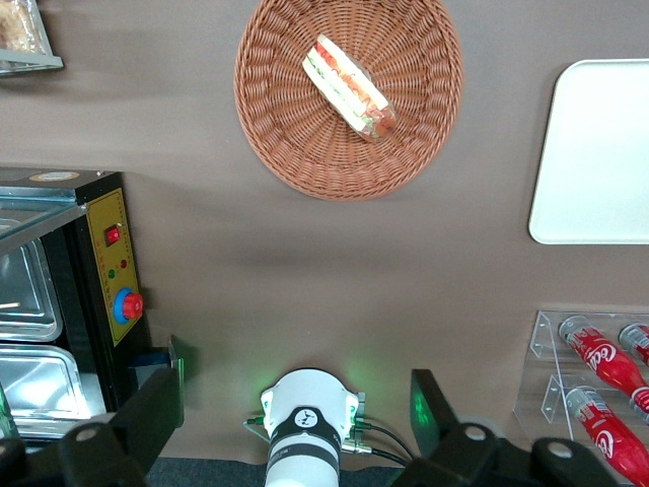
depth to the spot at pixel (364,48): 0.52 metres
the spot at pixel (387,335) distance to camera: 0.71 metres
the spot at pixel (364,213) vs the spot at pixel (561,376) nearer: the spot at pixel (364,213)
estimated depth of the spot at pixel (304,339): 0.72 metres
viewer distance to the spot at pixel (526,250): 0.64 metres
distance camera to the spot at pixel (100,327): 0.57 metres
